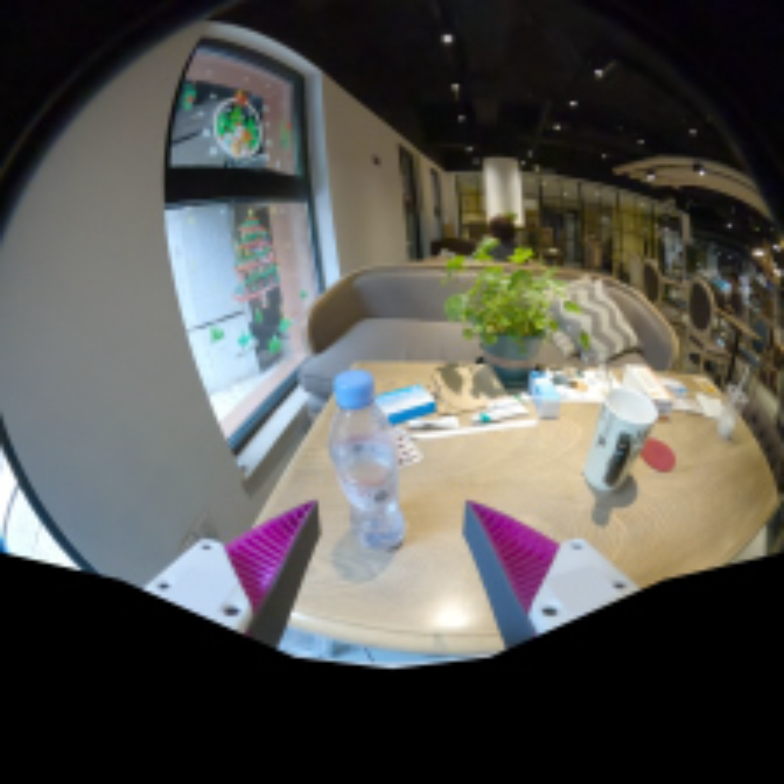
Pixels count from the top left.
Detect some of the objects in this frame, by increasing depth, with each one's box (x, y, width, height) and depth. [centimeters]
clear plastic water bottle: [329, 371, 77, 179], 24.8 cm
white patterned mug: [584, 388, 74, 102], 34.3 cm
pill blister pack: [392, 427, 32, 42], 48.7 cm
blue and white box: [528, 378, 32, 42], 52.2 cm
potted green plant: [444, 238, 137, 147], 54.0 cm
blue and white box: [374, 385, 64, 39], 55.9 cm
gray zigzag pillow: [556, 280, 84, 84], 115.2 cm
gray sofa: [298, 262, 381, 151], 168.0 cm

